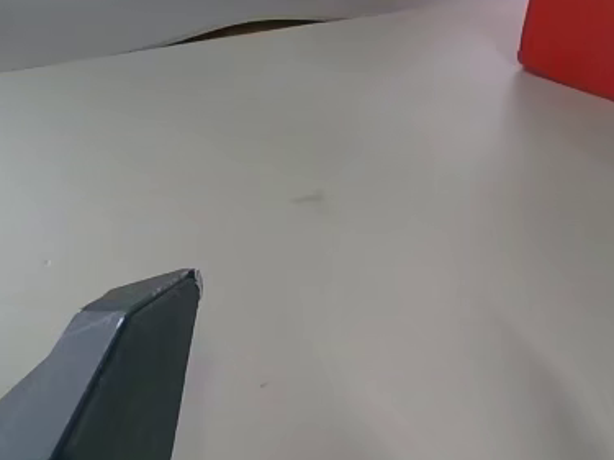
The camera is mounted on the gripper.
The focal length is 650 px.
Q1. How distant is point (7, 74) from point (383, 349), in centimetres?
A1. I get 17.2cm.

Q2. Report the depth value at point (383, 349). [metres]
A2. Point (383, 349) sits about 0.139m away.

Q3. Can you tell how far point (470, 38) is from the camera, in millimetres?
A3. Close to 279mm.

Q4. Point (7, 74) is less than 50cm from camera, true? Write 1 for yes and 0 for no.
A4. 1

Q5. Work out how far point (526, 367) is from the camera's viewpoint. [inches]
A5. Close to 5.3in.

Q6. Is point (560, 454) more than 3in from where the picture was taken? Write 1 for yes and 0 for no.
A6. 1

